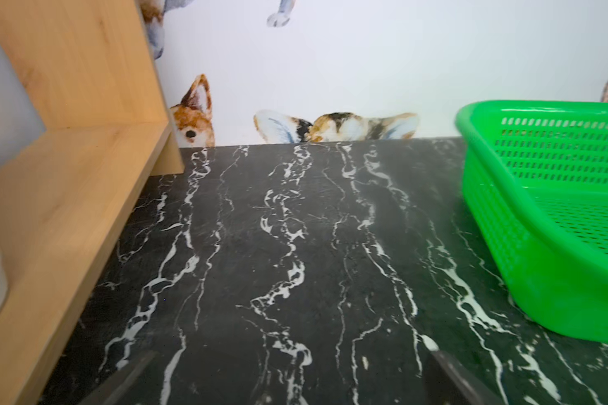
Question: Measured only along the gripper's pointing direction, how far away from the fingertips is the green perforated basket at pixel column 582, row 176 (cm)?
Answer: 25.6 cm

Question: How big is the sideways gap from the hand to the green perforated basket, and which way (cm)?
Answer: Right: 35.3 cm

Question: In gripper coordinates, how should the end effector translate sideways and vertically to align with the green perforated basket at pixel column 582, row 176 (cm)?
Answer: Right: 35.3 cm / down: 3.1 cm

